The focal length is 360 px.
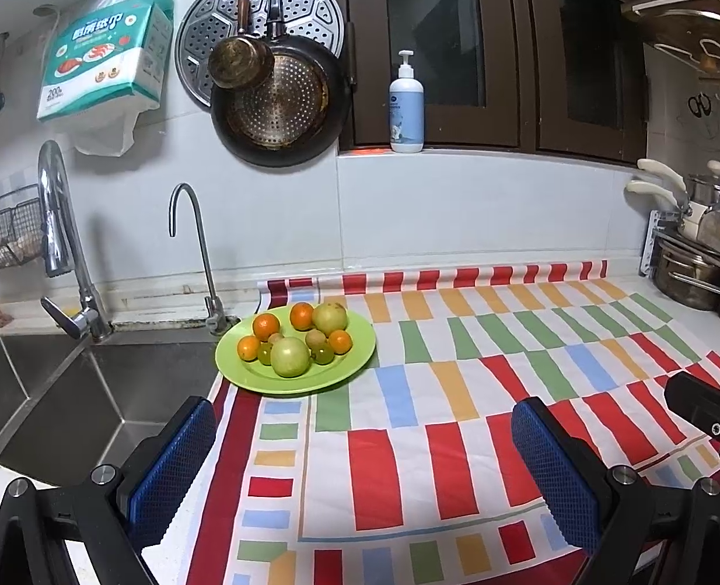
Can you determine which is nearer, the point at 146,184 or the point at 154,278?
the point at 146,184

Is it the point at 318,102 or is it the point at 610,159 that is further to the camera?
the point at 610,159

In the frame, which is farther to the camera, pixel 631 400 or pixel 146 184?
pixel 146 184

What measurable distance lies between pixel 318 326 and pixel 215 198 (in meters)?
0.307

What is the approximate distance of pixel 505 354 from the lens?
0.455 metres

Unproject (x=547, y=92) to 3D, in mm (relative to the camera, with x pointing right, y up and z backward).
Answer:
(388, 419, -590)

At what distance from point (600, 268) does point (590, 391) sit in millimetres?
424

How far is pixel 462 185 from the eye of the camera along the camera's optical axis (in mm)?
606

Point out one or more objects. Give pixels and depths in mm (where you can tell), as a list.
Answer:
- green plate (250, 370): 436 mm
- sink (46, 402)

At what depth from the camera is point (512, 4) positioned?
512 mm

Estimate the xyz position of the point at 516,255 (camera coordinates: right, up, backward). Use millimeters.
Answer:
(312, 74, -666)

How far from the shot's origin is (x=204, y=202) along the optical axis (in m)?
0.587

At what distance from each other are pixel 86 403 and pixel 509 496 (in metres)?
0.673

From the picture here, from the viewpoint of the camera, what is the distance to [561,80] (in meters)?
0.578

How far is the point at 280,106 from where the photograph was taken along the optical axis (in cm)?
49.0

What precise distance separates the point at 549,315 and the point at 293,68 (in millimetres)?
571

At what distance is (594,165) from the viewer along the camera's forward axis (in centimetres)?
60.5

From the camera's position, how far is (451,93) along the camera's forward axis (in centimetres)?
60.4
